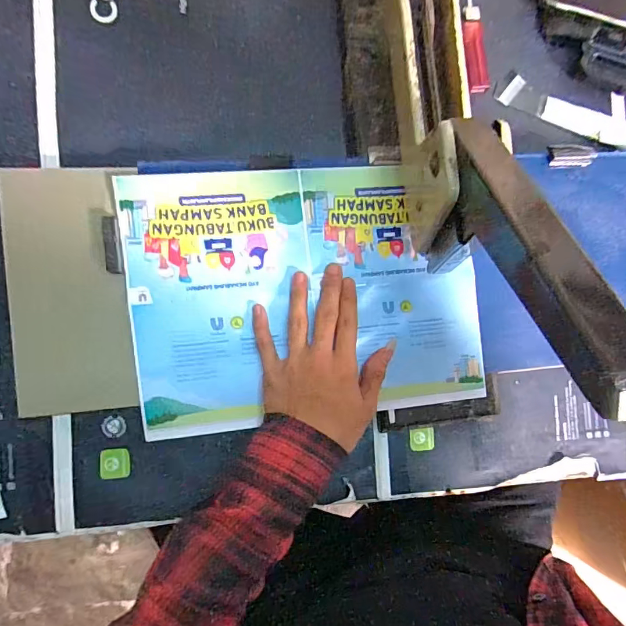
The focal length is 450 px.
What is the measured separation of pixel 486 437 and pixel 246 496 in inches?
9.53

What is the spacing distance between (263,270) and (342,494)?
0.22m

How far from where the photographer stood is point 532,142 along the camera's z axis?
0.48 meters

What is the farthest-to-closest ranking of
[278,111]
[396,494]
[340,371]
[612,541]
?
[612,541]
[278,111]
[396,494]
[340,371]

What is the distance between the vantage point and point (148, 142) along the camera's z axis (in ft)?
1.53

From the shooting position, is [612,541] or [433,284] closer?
[433,284]

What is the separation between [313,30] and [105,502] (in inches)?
18.74

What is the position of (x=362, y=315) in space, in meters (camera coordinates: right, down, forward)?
(0.047, 0.004, 0.413)

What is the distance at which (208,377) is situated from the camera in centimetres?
40.1

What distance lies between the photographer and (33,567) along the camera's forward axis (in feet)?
3.59

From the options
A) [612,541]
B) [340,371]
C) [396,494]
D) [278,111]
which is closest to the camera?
[340,371]

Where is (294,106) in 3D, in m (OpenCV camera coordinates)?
(-0.014, -0.193, 0.464)

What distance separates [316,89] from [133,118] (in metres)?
0.17

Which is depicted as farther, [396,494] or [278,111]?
[278,111]

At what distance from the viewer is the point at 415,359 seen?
0.41 metres

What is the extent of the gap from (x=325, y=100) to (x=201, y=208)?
0.16 meters

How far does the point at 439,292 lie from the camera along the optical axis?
16.29 inches

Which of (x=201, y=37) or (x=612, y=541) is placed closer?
(x=201, y=37)

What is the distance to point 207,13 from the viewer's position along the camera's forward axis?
48.2cm

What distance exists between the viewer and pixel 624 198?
44.7 cm

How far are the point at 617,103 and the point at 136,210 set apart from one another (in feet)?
1.65

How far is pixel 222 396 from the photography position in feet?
1.31

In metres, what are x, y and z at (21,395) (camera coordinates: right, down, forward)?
(-0.233, 0.070, 0.392)
